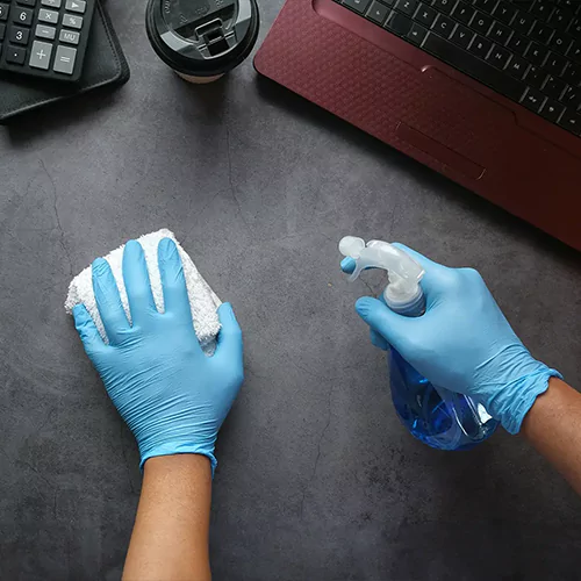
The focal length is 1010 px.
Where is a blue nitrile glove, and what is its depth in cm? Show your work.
Pixel: (162, 357)
Endpoints: (124, 250), (213, 471)
Size in pixels = √((213 - 124)² + (471 - 250)²) = 238 px
True size ≈ 19.9 cm
Depth = focal length × true size / size in pixels = 1010 × 19.9 / 238 = 84.4 cm
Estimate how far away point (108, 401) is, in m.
0.887
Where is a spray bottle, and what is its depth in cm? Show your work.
Pixel: (407, 382)
Endpoints: (370, 241), (456, 447)
Size in pixels = √((456 - 370)² + (447 - 241)²) = 223 px
True size ≈ 19.3 cm
Depth = focal length × true size / size in pixels = 1010 × 19.3 / 223 = 87.4 cm
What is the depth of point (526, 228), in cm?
90.2
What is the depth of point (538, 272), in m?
0.903
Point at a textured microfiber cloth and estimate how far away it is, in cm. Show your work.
Pixel: (193, 285)
Endpoints: (78, 274), (220, 303)
Size in pixels = √((220 - 78)² + (303 - 274)²) = 145 px
True size ≈ 12.2 cm
Depth = focal length × true size / size in pixels = 1010 × 12.2 / 145 = 85.0 cm
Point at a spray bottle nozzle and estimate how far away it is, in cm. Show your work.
Pixel: (391, 264)
Endpoints: (345, 236), (421, 296)
Size in pixels = √((421 - 345)² + (296 - 236)²) = 97 px
True size ≈ 7.3 cm
Depth = focal length × true size / size in pixels = 1010 × 7.3 / 97 = 76.0 cm
